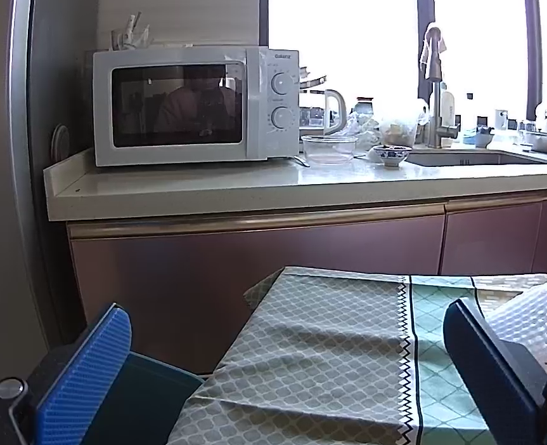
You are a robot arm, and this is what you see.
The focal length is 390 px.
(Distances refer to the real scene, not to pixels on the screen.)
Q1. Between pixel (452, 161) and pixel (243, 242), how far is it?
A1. ~920 millimetres

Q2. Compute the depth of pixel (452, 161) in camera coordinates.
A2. ~1271 millimetres

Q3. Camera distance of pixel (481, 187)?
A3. ~800 millimetres

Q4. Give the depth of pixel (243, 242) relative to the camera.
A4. ~710 millimetres

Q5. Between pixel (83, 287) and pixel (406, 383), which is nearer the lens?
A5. pixel (406, 383)

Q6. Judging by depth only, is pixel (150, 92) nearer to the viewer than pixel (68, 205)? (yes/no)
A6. no

